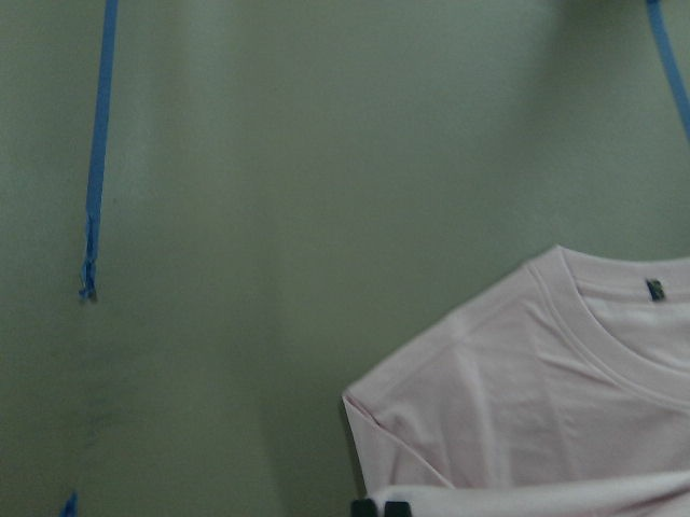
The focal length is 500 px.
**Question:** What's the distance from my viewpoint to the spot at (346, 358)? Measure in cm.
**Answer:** about 29.1 cm

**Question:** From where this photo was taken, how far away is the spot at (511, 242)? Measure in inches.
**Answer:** about 12.2 in

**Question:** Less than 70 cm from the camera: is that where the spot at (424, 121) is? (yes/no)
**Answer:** yes

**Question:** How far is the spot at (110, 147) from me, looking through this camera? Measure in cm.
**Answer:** about 33.8 cm

